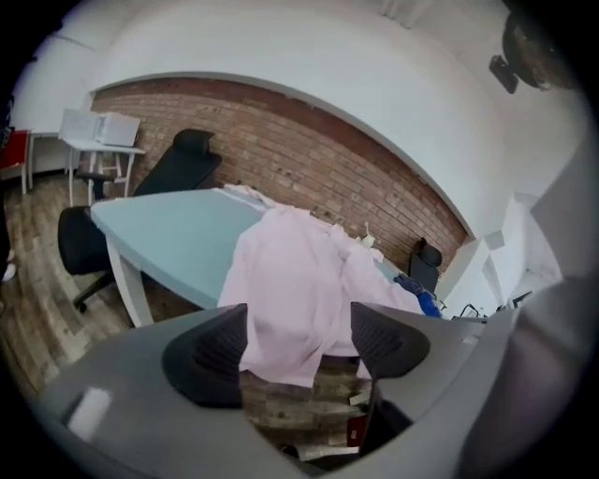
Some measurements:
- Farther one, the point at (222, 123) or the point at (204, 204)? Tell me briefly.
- The point at (222, 123) is more distant.
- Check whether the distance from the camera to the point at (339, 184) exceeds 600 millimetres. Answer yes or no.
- Yes
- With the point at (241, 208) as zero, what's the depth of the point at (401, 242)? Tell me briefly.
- Roughly 510 millimetres farther from the camera.
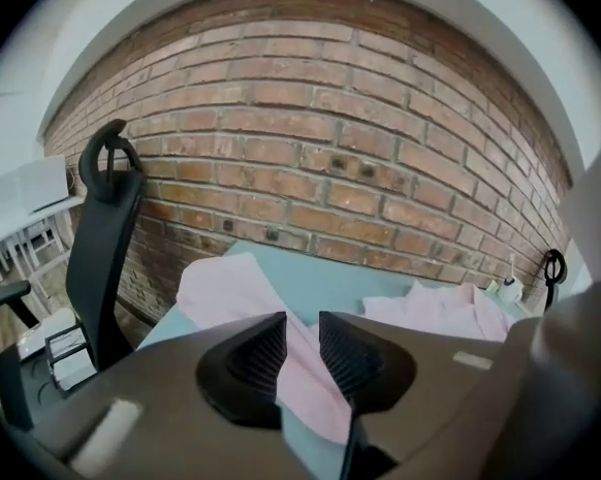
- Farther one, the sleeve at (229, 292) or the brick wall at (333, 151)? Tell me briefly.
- The brick wall is more distant.
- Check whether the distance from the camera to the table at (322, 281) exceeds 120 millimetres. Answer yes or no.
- Yes
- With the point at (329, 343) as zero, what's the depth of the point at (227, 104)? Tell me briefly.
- Roughly 153 millimetres farther from the camera.
